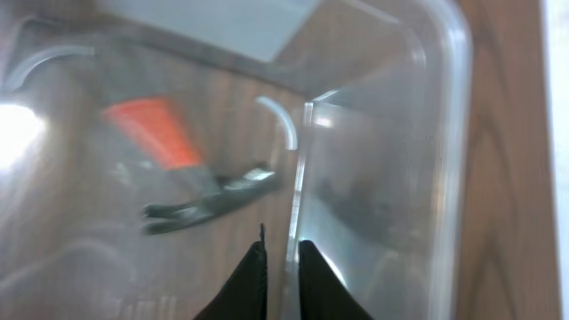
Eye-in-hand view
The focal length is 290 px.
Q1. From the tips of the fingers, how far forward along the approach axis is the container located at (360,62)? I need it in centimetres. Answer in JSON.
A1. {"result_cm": 14.6}

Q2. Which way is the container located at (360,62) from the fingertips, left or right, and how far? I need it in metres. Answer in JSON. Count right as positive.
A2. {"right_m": 0.056}

